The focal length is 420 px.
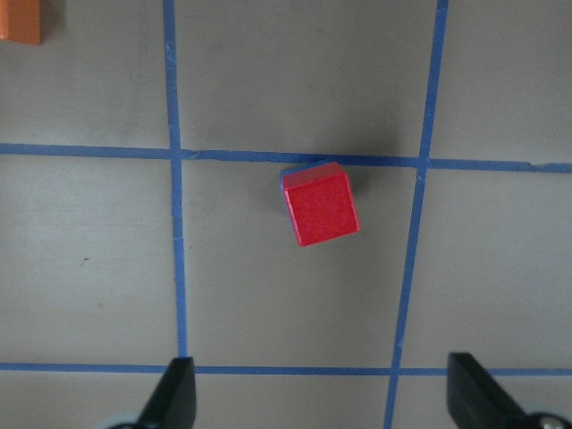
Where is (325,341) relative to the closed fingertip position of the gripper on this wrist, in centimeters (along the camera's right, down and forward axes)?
(3.0, 8.2, 29.5)

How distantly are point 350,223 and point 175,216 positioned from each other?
0.182 meters

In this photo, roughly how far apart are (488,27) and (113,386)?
1.724 feet

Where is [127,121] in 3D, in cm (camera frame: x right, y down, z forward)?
(-14.7, -8.6, 38.1)

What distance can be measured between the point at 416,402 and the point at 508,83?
0.359 metres

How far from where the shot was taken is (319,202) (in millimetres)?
316

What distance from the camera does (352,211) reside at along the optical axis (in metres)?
0.318

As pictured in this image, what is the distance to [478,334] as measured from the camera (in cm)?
46.0

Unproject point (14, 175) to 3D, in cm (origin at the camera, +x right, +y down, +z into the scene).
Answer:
(-25.8, -3.7, 39.1)

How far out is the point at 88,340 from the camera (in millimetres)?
444

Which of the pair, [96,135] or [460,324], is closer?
[96,135]

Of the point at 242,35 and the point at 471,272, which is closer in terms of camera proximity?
the point at 242,35

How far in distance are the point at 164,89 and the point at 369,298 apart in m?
0.290

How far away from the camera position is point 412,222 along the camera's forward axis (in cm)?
41.9

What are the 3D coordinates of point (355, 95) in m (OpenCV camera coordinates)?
(0.062, -0.110, 0.382)

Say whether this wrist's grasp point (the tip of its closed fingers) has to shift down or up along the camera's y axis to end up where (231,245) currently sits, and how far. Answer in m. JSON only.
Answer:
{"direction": "up", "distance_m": 0.027}

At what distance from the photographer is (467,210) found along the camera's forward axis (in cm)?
41.8

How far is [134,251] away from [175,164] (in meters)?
0.100

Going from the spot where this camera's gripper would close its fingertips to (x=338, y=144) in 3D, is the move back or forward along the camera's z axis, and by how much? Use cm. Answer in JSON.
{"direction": "forward", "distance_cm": 23.4}

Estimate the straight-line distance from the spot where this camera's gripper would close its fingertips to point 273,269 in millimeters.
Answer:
270

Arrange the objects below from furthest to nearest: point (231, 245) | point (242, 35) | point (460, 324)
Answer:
point (460, 324) → point (231, 245) → point (242, 35)

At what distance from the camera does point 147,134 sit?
1.263 ft

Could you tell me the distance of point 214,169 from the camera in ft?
1.301

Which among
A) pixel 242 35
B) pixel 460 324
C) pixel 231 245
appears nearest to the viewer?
pixel 242 35

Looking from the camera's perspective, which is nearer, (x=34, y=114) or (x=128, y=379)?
(x=34, y=114)

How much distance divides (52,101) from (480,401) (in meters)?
0.401

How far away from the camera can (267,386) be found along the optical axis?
0.469 metres
